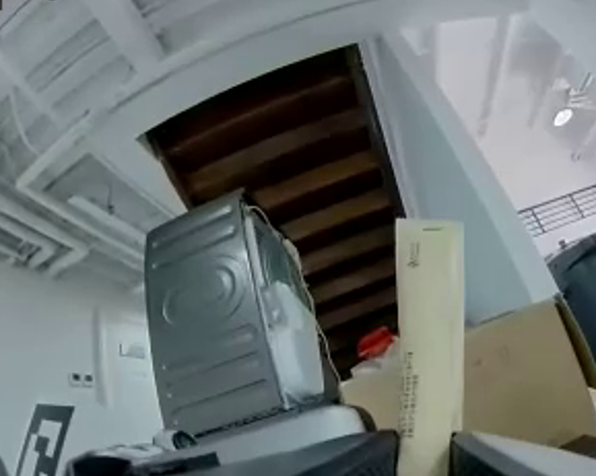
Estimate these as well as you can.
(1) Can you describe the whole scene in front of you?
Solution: I'm looking up at a bright indoor space with white walls and white pipes and beams along the ceiling. A grey, ridged metal appliance stands in front of the dark underside of a wooden staircase, with a cardboard box to the right. A long, pale yellow piece with small printed markings stands upright in the foreground, between the dark tips of what look like my gripper's fingers.
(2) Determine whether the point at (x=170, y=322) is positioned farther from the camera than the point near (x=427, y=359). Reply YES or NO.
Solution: YES
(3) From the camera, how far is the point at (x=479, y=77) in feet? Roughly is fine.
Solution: Approximately 15ft.
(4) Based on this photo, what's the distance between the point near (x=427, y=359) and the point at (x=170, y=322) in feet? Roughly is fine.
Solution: 4ft or so.
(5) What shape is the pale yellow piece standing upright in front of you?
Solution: It is a long, narrow rectangle.
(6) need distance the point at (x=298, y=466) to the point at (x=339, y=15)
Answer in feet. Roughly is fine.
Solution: 6ft or so.
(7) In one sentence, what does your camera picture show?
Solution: It shows a low, upward view of a grey metal appliance, a pale yellow upright strip and a cardboard box beneath a dark wooden staircase in a white room.
